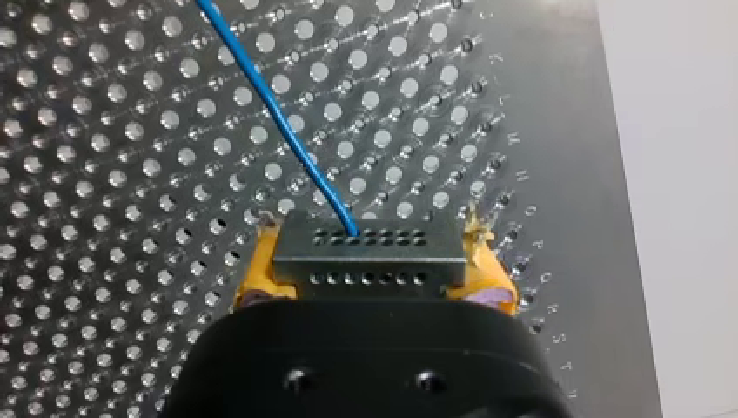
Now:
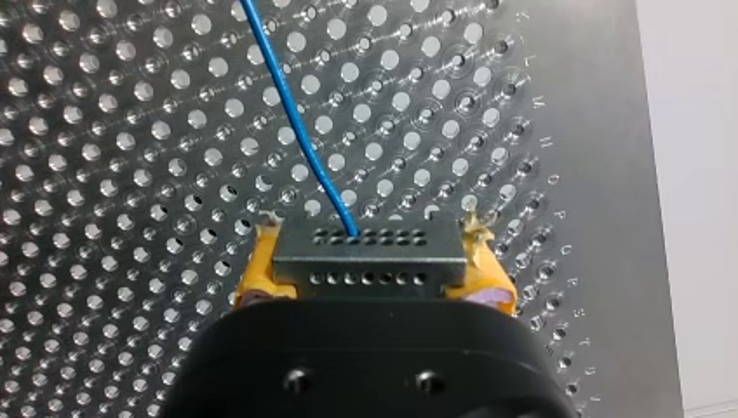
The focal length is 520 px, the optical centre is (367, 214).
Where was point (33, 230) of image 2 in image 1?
[10, 232]
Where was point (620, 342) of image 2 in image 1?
[595, 346]
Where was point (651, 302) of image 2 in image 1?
[626, 307]
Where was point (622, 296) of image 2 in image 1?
[597, 301]
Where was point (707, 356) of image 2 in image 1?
[682, 360]
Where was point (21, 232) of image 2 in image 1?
out of view
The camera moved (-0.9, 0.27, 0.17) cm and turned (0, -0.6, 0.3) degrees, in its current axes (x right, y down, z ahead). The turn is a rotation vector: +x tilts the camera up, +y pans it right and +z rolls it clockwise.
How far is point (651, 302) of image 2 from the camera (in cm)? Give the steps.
Match in image 1: (626, 307)
Lens distortion: small
With the camera's turn undone = (626, 307) rotated by (0, 0.6, -0.3) degrees = (633, 306)
Parallax in x = 633 - 651 = -18 px
Pixels from centre = 633 - 367 = 266 px
Depth = (focal length × move right - pixels from centre × move ahead) / parallax = (520 × (-0.9) - 266 × 0.17) / (-18) = (-468 - 45.22) / (-18) = -513.22 / (-18) = 28.5 cm
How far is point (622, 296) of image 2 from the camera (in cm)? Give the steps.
Match in image 1: (597, 301)
Lens distortion: small
With the camera's turn undone = (597, 301) rotated by (0, 0.6, -0.3) degrees = (604, 300)
Parallax in x = 604 - 622 = -18 px
Pixels from centre = 604 - 367 = 237 px
Depth = (focal length × move right - pixels from centre × move ahead) / parallax = (520 × (-0.9) - 237 × 0.17) / (-18) = (-468 - 40.29) / (-18) = -508.29 / (-18) = 28.2 cm
